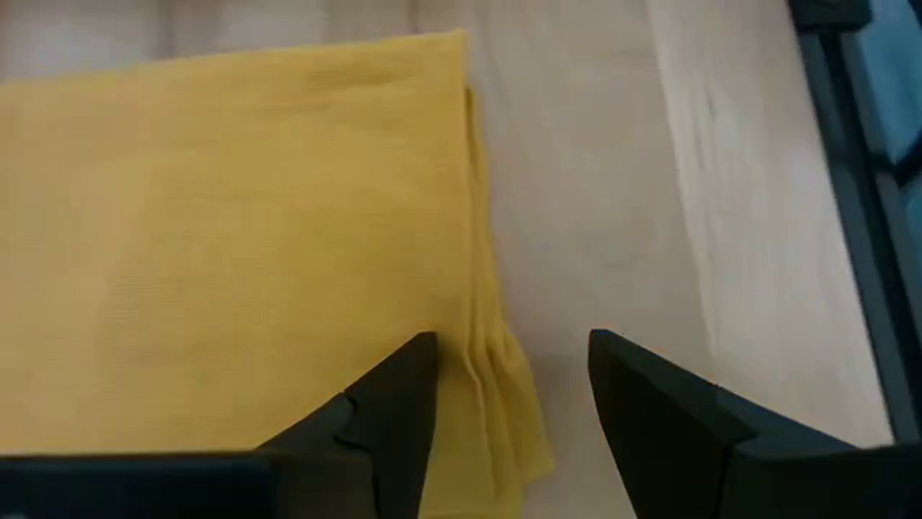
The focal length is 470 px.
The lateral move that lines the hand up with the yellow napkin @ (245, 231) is 63mm to the left.
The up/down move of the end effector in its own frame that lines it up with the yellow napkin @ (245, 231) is 25mm up.
